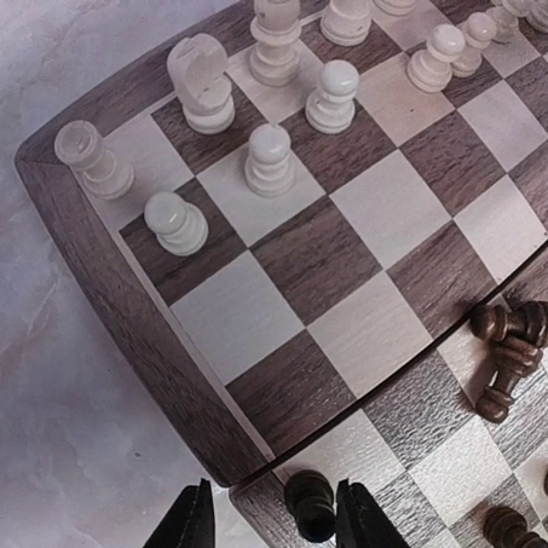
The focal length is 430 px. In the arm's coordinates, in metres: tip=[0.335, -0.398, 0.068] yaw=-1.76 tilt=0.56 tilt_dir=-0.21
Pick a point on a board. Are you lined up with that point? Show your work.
Board: at (258, 338)
Where the gripper would land: (271, 464)
Error right in the image ≈ -0.003 m
Error up in the image ≈ 0.040 m
Image right, in the arm's axes = (cos(yaw), sin(yaw)) = (cos(-1.76), sin(-1.76)) = (-0.188, -0.982)
Image up, in the arm's axes = (-sin(yaw), cos(yaw)) = (0.982, -0.188)
Move = error right × image right + error up × image up = -0.003 × (-0.188, -0.982) + 0.040 × (0.982, -0.188) = (0.040, -0.005) m
New position = tip + move = (0.335, -0.398) + (0.040, -0.005) = (0.375, -0.403) m
Distance to move = √(0.040² + (-0.005)²) = 0.040 m
Lined up (within 0.02 m)? 0.040 ≥ 0.02, so no
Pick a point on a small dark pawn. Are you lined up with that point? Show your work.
Small dark pawn: at (505, 529)
Where the gripper would land: (271, 464)
Error right in the image ≈ 0.080 m
Error up in the image ≈ -0.030 m
Image right, in the arm's axes = (cos(yaw), sin(yaw)) = (cos(-1.76), sin(-1.76)) = (-0.188, -0.982)
Image up, in the arm's axes = (-sin(yaw), cos(yaw)) = (0.982, -0.188)
Move = error right × image right + error up × image up = 0.080 × (-0.188, -0.982) + (-0.030) × (0.982, -0.188) = (-0.044, -0.073) m
New position = tip + move = (0.335, -0.398) + (-0.044, -0.073) = (0.291, -0.471) m
Distance to move = √((-0.044)² + (-0.073)²) = 0.085 m
Lined up (within 0.02 m)? 0.085 ≥ 0.02, so no
